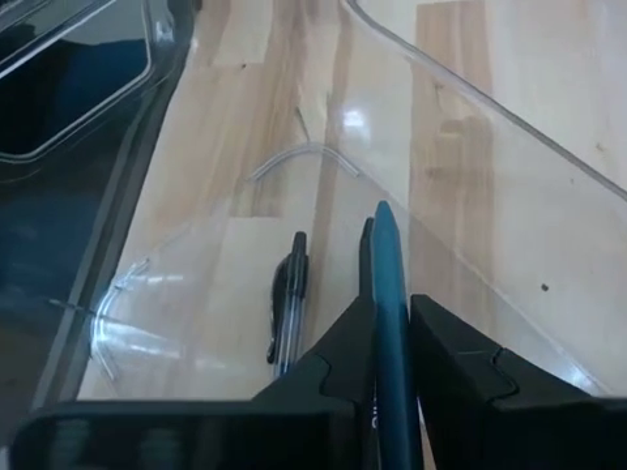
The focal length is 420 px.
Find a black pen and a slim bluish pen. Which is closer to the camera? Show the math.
Black pen: pixel (285, 299), depth ≈ 17.6 cm
Slim bluish pen: pixel (387, 307), depth ≈ 10.2 cm
Compare the depths: 10.2 < 17.6
Closer: slim bluish pen
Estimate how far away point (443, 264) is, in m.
0.18
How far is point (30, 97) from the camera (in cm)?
52.4
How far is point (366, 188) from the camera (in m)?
0.20
